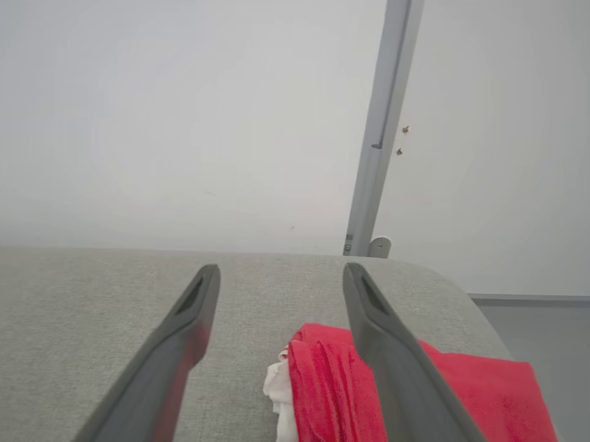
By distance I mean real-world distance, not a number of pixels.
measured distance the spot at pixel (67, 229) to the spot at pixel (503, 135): 850 mm.
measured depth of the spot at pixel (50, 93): 415 mm.
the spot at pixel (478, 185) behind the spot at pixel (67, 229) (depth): 117 mm.
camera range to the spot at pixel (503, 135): 598 mm.
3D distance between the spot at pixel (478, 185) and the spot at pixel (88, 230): 787 mm.
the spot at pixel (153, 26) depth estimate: 392 mm.
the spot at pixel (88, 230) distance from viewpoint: 542 mm.
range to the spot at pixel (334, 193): 570 mm.
